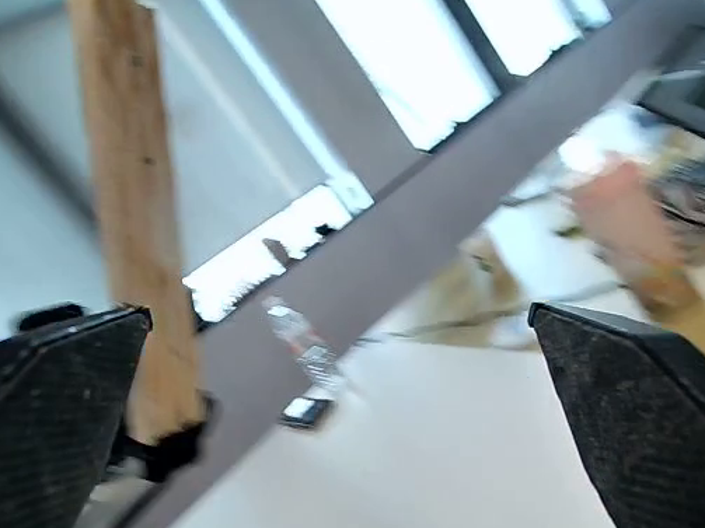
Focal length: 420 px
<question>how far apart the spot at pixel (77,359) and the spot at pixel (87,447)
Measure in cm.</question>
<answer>About 1.6cm apart.</answer>
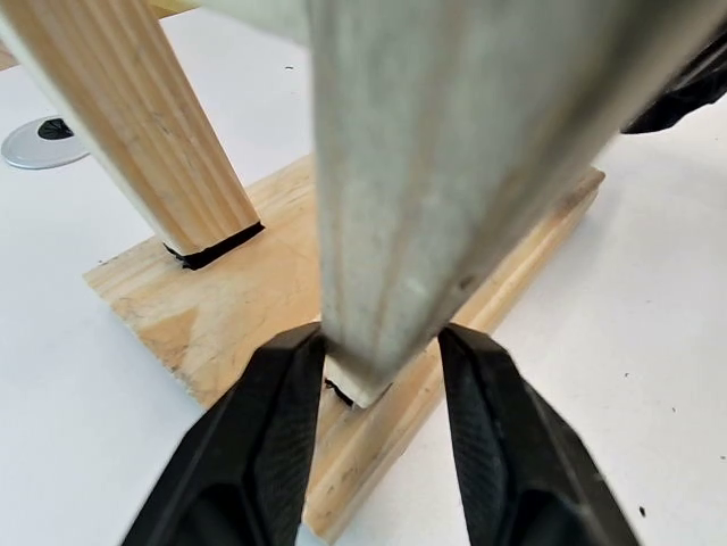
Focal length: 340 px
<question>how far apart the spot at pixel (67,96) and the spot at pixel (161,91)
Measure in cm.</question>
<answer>About 2.6cm apart.</answer>
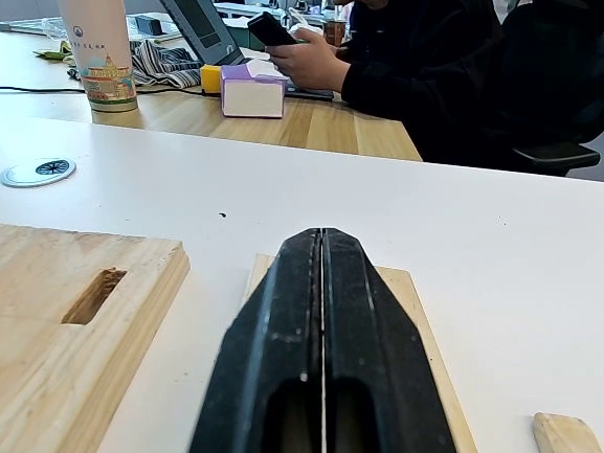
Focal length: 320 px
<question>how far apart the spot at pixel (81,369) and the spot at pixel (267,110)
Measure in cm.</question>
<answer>About 48.8cm apart.</answer>
